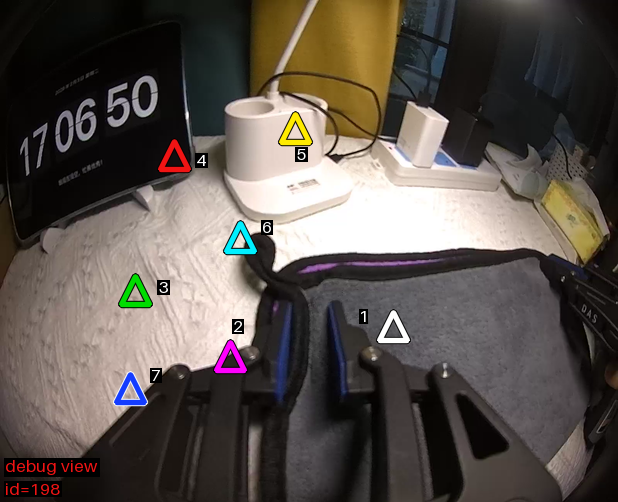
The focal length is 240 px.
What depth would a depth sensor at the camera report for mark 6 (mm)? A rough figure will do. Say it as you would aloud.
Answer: One hundred sixty-three millimetres
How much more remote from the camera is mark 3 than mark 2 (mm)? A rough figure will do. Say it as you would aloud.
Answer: Fifty-three millimetres
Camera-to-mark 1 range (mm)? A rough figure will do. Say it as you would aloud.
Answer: One hundred nineteen millimetres
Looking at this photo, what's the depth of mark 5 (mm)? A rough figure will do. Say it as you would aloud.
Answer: One hundred seventy-four millimetres
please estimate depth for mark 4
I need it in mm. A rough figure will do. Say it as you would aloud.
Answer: One hundred eighty-two millimetres
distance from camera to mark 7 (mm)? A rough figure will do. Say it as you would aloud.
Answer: Eighty-seven millimetres
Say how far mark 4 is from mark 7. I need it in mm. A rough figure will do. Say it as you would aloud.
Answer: One hundred ninety-one millimetres
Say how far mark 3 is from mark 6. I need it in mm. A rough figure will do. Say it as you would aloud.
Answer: Eighty-five millimetres
